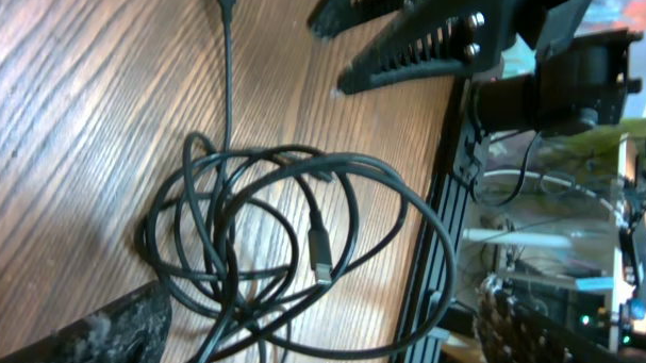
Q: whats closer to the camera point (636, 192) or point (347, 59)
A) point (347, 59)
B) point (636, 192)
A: A) point (347, 59)
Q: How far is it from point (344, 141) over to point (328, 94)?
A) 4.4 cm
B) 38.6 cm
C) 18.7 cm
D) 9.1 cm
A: A) 4.4 cm
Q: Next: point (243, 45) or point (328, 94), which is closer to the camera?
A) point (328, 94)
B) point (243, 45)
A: B) point (243, 45)
